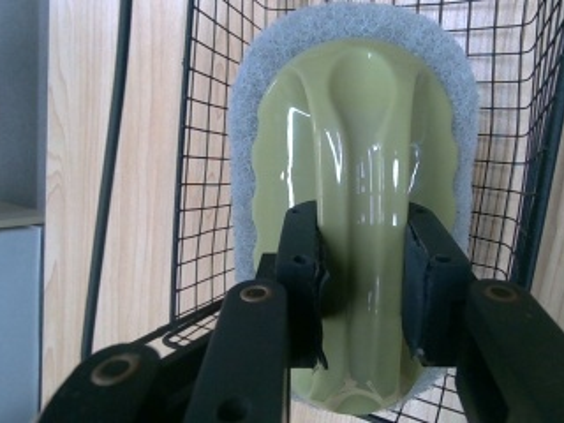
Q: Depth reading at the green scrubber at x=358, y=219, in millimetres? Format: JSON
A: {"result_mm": 88}
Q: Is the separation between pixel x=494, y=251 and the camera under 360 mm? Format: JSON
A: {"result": true}
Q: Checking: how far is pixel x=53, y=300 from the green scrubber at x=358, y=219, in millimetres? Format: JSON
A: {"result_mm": 379}
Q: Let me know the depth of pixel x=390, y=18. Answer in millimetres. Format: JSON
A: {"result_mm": 105}
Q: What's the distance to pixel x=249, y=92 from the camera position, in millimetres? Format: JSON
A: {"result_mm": 114}
